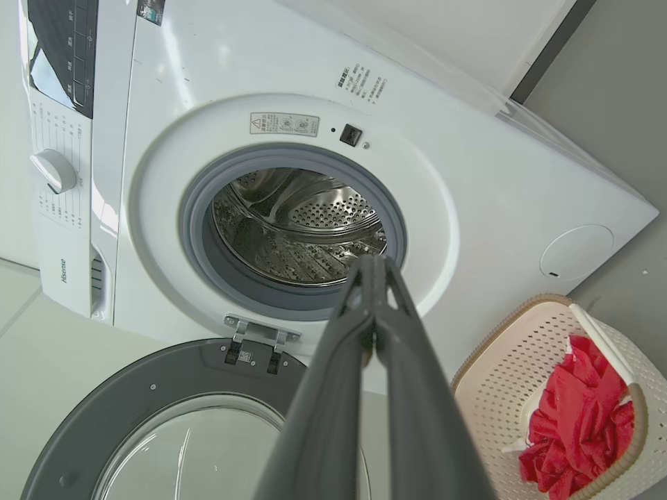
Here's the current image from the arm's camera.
Prompt: How much is the distance from the surface at (657, 172) to the surface at (35, 380)?
a. 352.5 cm
b. 73.9 cm
c. 161.4 cm
Response: c

Prompt: What's the range from the camera to the door seen at (135, 410)?
a. 77.2 cm
b. 110.2 cm
c. 54.2 cm
d. 157.1 cm
Response: c

Prompt: What is the distance between the camera and the surface at (35, 380)?
a. 44.7 cm
b. 107.7 cm
c. 167.0 cm
d. 69.4 cm
Response: b

Prompt: I want to know how far the surface at (606, 93) is from the camera.
a. 123.0 cm
b. 34.7 cm
c. 65.3 cm
Response: c

Prompt: I want to know how far the surface at (457, 201) is from the camera.
a. 28.2 cm
b. 73.7 cm
c. 45.6 cm
d. 119.0 cm
Response: c

Prompt: How far does the camera sit from the surface at (474, 135)?
a. 68.4 cm
b. 39.8 cm
Response: b

Prompt: Need depth of the surface at (334, 60) from the camera.
a. 17.4 cm
b. 35.9 cm
c. 4.1 cm
d. 8.4 cm
Response: b

